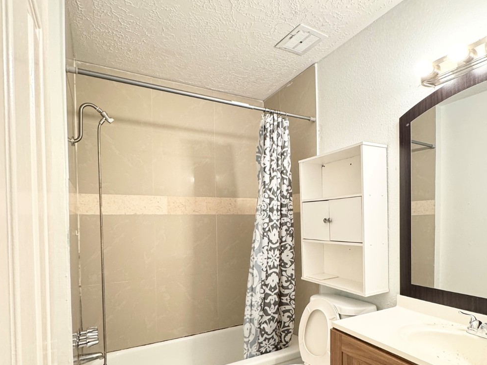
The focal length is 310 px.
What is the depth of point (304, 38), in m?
1.930
